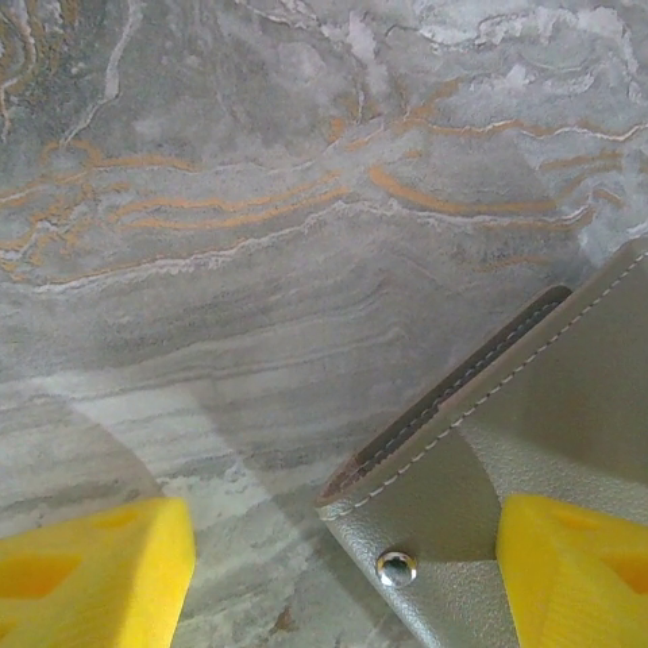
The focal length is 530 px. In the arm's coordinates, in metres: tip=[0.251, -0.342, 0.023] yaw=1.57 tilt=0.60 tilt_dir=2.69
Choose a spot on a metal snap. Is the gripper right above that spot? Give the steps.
Metal snap: pixel (397, 567)
Going straight down, the gripper lands at: (343, 524)
Error right in the image ≈ 0.007 m
Error up in the image ≈ -0.006 m
Image right, in the arm's axes = (cos(yaw), sin(yaw)) = (cos(1.57), sin(1.57)) = (0.001, 1.000)
Image up, in the arm's axes = (-sin(yaw), cos(yaw)) = (-1.000, 0.001)
Move = error right * image right + error up * image up = 0.007 * (0.001, 1.000) + (-0.006) * (-1.000, 0.001) = (0.006, 0.007) m
Goal = tip + move = (0.251, -0.342) + (0.006, 0.007) = (0.257, -0.335) m
Distance to move = sqrt(0.006^2 + 0.007^2) = 0.009 m
Lined up (within 0.02 m)? 0.009 < 0.02, so yes
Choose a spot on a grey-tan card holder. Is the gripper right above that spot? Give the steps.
Grey-tan card holder: pixel (579, 408)
Going straight down, the gripper lands at: (343, 524)
Error right in the image ≈ 0.042 m
Error up in the image ≈ 0.020 m
Image right, in the arm's axes = (cos(yaw), sin(yaw)) = (cos(1.57), sin(1.57)) = (0.001, 1.000)
Image up, in the arm's axes = (-sin(yaw), cos(yaw)) = (-1.000, 0.001)
Move = error right * image right + error up * image up = 0.042 * (0.001, 1.000) + 0.020 * (-1.000, 0.001) = (-0.020, 0.042) m
Goal = tip + move = (0.251, -0.342) + (-0.020, 0.042) = (0.231, -0.300) m
Distance to move = sqrt((-0.020)^2 + 0.042^2) = 0.047 m
Lined up (within 0.02 m)? 0.047 >= 0.02, so no
